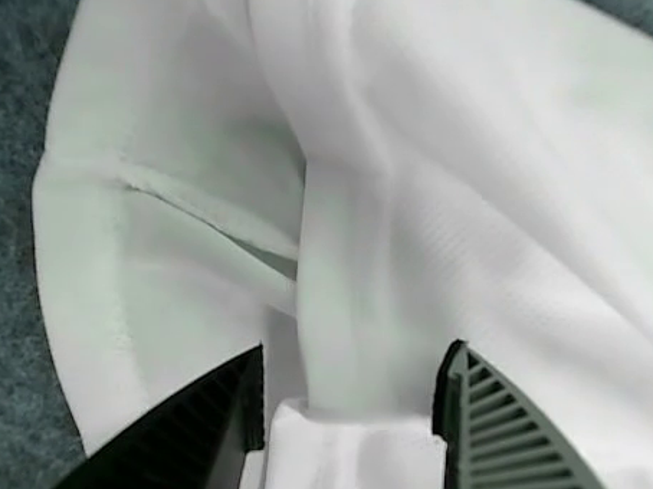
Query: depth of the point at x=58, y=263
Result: 13.9 centimeters
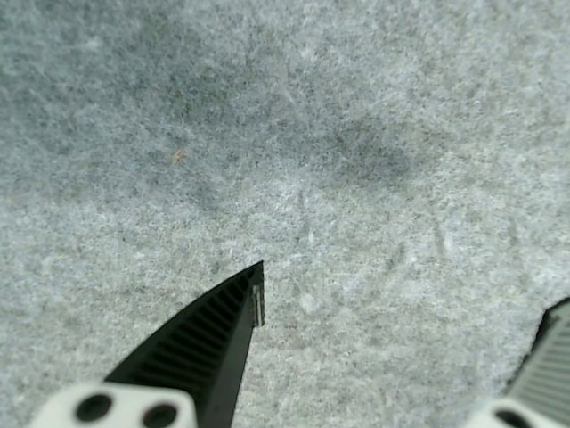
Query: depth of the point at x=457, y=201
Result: 14.8 centimeters
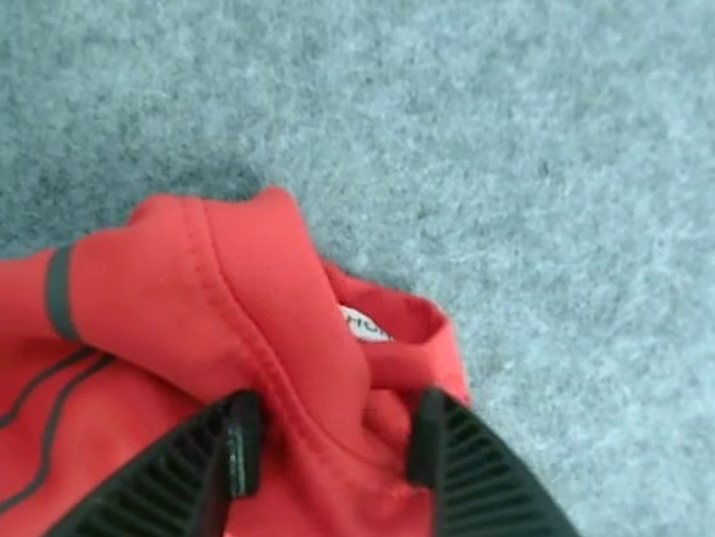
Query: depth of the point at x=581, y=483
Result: 15.1 centimeters
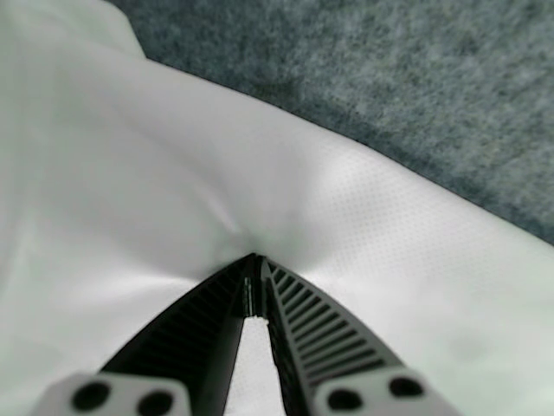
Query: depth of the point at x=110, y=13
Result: 10.1 centimeters
